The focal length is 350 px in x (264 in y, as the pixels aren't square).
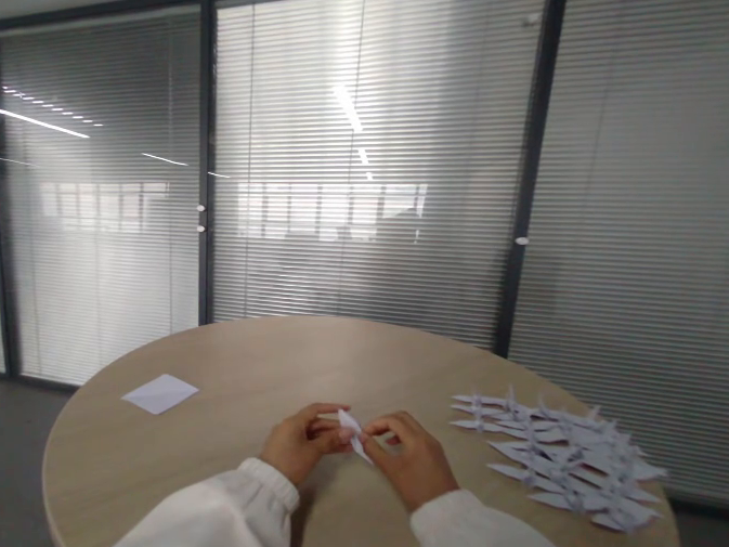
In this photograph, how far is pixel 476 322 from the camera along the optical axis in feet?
4.501

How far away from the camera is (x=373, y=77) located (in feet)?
3.958

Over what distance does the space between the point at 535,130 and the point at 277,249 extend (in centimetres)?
97.8

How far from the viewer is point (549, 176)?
1.202 m

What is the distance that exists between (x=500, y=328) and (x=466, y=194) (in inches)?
24.54

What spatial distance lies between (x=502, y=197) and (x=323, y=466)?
111.6 centimetres

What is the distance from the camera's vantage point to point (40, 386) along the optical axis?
5.618ft

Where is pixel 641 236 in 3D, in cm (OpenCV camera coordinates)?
(84.5, -16.0, 129.0)

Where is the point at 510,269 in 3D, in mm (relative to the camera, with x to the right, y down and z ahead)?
(458, -21, 1260)

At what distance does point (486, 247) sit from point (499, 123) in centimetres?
54.2

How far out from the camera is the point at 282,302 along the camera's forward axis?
1.368 m

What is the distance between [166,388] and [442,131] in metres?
1.326

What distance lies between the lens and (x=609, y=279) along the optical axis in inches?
50.74

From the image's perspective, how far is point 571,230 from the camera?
49.03 inches

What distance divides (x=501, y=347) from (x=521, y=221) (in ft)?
1.849

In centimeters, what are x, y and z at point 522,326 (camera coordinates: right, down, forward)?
(50.5, 22.9, 131.4)

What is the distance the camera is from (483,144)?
47.50 inches

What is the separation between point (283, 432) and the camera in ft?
1.231
